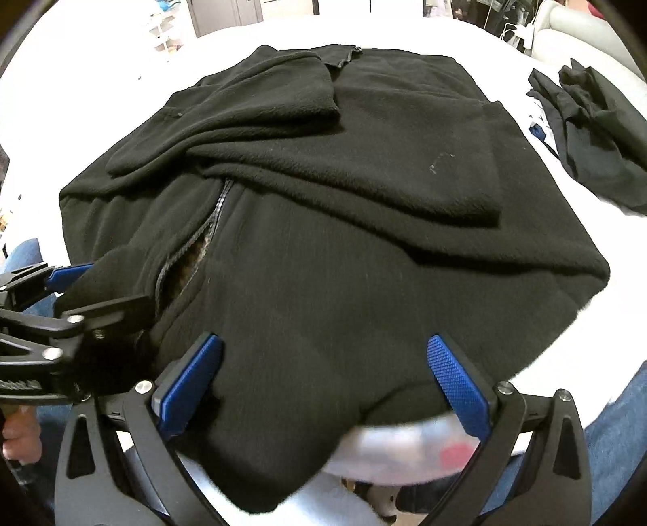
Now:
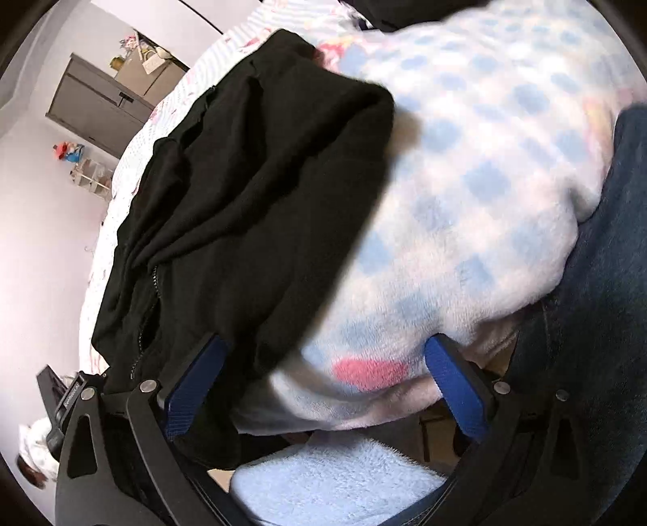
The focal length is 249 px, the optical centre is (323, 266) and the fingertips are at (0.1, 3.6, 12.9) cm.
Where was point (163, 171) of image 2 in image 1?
[303, 87]
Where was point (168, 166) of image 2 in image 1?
[321, 88]
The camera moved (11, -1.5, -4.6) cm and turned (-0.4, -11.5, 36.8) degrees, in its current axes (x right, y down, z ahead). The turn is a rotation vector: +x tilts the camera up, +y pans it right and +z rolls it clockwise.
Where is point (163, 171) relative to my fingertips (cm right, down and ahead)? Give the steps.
Match in image 1: (303, 87)
Lens distortion: too large to triangulate
Estimated depth ≈ 20.8 cm
Right of the camera ≈ -16.9 cm
Down from the camera ≈ -9.9 cm
From the fingertips = (right, down, depth) - fingertips = (-16.9, -9.9, 20.8) - (0.1, 3.6, 12.9) = (-17.0, -13.5, 7.9) cm
Between the fingers? no
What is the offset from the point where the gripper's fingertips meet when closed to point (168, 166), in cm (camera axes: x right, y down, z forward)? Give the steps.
Match in image 1: (321, 88)
Lens distortion: too large to triangulate
Estimated depth ≈ 20.5 cm
Right of the camera ≈ -15.9 cm
Down from the camera ≈ -10.2 cm
From the fingertips = (right, down, depth) - fingertips = (-15.9, -10.2, 20.5) - (0.1, 3.6, 12.9) = (-16.0, -13.8, 7.6) cm
Between the fingers? no
